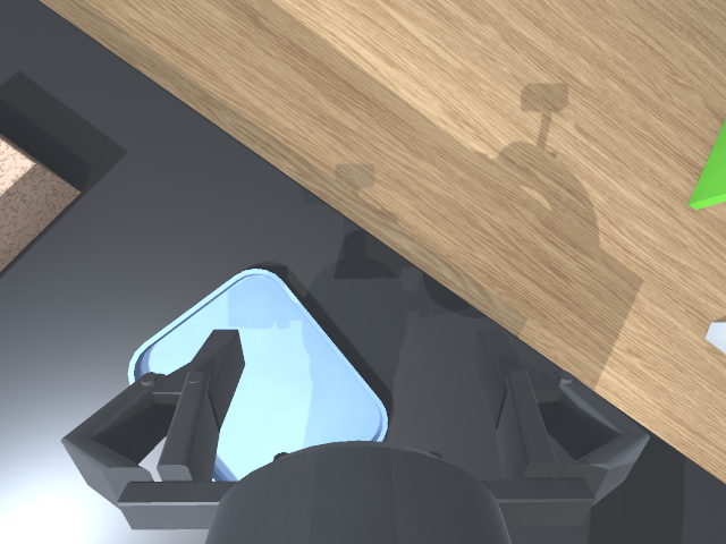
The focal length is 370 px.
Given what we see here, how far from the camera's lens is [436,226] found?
1119mm

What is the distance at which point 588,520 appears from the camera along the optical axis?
0.951ft

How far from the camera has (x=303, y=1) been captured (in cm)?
113.0

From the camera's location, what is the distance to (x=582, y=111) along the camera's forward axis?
4.233 ft

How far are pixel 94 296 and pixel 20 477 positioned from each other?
11.2 centimetres

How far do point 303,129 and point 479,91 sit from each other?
0.60m

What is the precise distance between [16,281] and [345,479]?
0.897ft

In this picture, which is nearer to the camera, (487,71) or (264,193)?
(264,193)

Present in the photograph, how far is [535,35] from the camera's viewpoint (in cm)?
129.4

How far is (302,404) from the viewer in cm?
25.6

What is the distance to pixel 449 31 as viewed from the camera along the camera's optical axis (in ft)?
4.01

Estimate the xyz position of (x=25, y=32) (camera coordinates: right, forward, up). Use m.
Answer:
(-0.232, 0.254, 0.165)

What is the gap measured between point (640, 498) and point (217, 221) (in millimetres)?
398

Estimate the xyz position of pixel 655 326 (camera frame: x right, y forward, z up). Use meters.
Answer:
(0.969, 1.231, -0.183)

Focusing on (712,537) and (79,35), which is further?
(712,537)

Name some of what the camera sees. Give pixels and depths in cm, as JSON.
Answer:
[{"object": "tray", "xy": [277, 377], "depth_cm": 25.5}]

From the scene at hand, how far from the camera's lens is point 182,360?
0.24 meters
